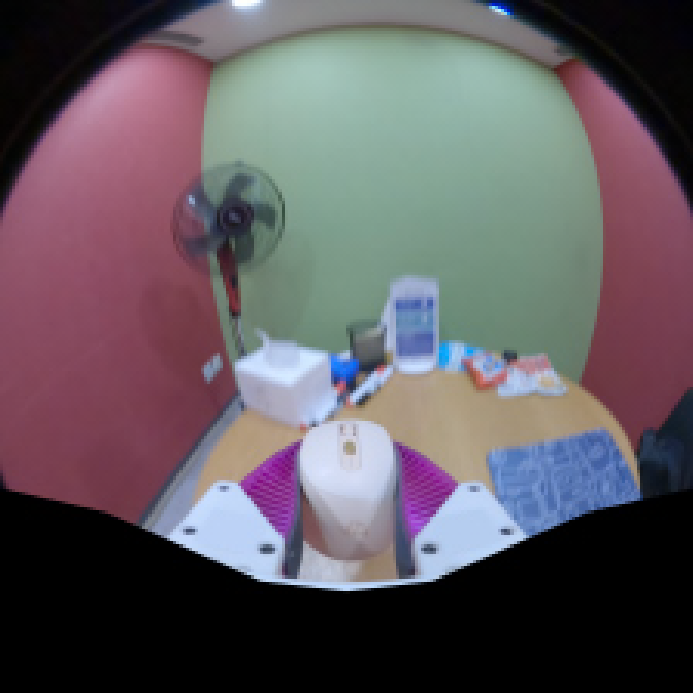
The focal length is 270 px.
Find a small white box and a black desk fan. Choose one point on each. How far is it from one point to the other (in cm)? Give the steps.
Small white box: pixel (292, 394), depth: about 42.6 cm
Black desk fan: pixel (233, 211), depth: about 78.4 cm
Difference in the image plane: about 61.2 cm
Depth difference = 78.4 - 42.6 = 35.8 cm
Straight-line distance = sqrt(difference in the image plane^2 + depth difference^2) = sqrt(61.2^2 + 35.8^2) = 70.9 cm
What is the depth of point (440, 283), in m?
1.276
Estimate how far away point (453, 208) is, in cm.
110.1
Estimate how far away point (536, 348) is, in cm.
132.3
